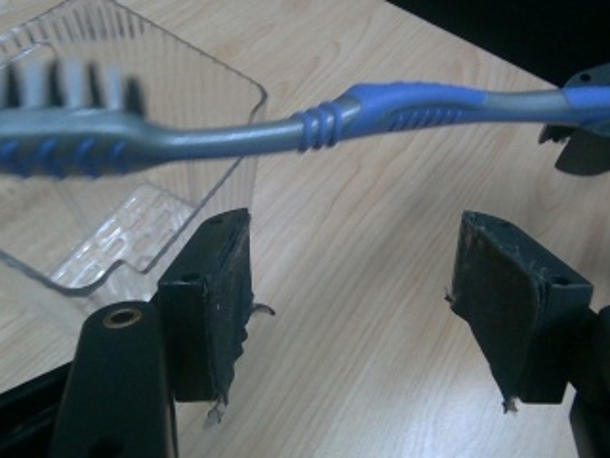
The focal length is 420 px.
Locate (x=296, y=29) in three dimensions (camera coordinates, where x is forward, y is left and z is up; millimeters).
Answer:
(388, 8, 187)

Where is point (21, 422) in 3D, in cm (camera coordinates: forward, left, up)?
(6.0, 4.1, -2.8)

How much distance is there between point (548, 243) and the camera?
28.8 centimetres

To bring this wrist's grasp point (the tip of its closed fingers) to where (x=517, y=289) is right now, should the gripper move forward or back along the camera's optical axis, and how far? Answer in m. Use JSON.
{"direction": "back", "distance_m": 0.038}

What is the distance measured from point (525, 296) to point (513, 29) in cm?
123.6

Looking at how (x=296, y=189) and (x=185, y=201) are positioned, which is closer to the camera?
(x=185, y=201)

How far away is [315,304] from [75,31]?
175mm

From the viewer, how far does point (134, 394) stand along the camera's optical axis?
51 mm

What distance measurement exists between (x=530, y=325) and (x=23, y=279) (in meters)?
0.13

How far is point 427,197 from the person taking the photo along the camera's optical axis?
29.5 centimetres

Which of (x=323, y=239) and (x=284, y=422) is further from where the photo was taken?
(x=323, y=239)

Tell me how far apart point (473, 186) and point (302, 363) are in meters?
0.19

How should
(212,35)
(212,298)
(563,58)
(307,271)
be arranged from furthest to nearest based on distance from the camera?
(563,58), (212,35), (307,271), (212,298)

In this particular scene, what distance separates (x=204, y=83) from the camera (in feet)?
0.60

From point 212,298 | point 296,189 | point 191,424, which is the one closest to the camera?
point 212,298

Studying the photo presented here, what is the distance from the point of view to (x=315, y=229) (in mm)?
266

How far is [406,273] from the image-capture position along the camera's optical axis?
25.7 cm

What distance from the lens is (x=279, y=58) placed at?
14.17 inches

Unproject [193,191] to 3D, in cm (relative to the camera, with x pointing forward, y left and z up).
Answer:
(24.9, 6.6, 2.2)

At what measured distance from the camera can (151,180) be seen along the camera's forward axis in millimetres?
264

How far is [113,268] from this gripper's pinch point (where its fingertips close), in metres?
0.07

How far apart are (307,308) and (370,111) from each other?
16.6 centimetres

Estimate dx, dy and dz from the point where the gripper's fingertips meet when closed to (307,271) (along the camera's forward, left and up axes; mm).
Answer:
(135, 11, -18)

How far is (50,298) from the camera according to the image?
0.13 meters

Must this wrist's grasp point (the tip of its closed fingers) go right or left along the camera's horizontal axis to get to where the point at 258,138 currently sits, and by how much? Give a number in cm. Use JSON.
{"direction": "left", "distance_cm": 2.1}

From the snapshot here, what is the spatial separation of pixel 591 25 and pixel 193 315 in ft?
4.06

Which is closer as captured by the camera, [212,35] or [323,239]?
[323,239]
